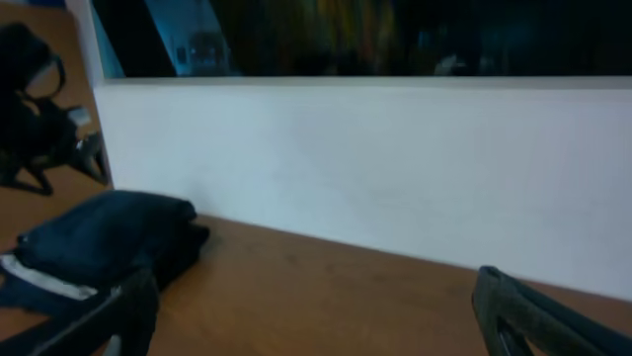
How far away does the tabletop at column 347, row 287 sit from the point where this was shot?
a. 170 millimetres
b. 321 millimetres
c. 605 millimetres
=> c
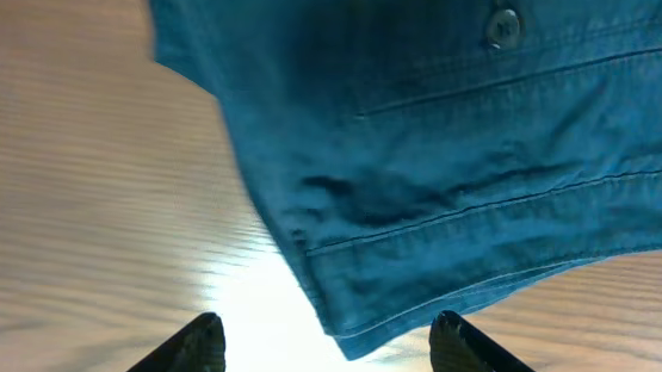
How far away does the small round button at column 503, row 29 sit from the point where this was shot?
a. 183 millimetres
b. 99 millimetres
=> a
